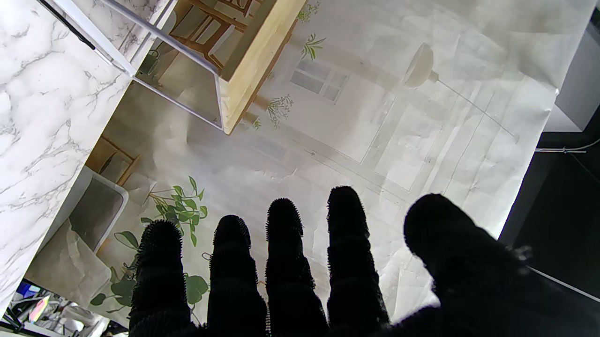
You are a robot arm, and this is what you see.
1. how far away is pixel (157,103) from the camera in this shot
around 69.9 cm
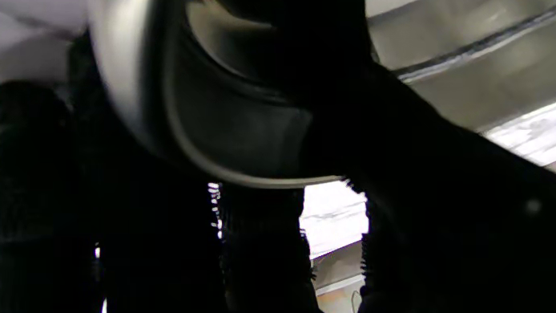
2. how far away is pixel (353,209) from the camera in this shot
around 27.2 cm
